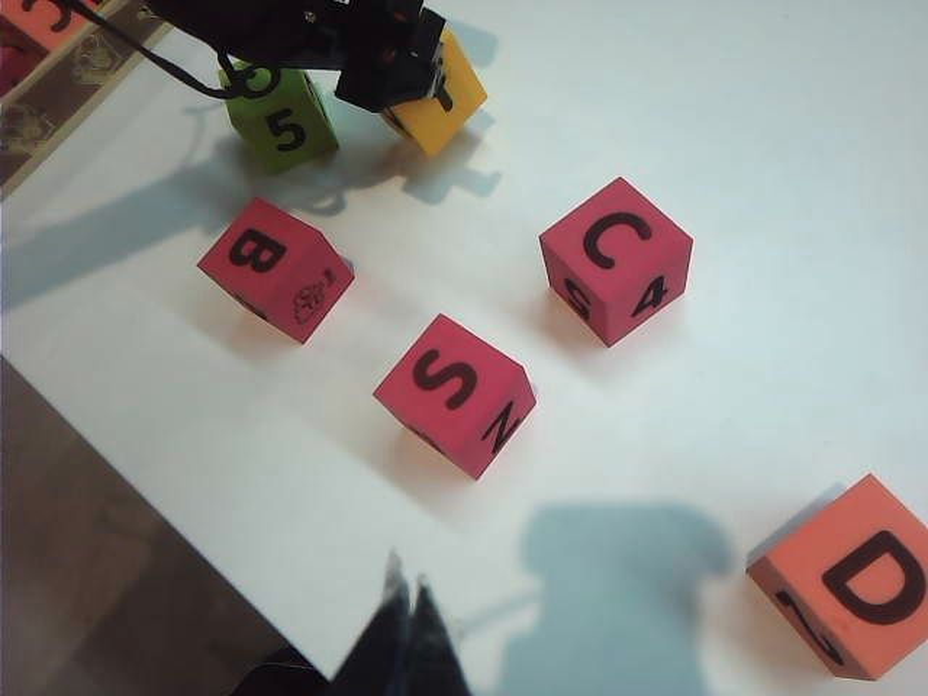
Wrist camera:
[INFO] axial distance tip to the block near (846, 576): 10 cm
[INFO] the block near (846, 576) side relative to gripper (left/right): right
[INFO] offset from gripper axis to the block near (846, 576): 14 cm right, 11 cm down
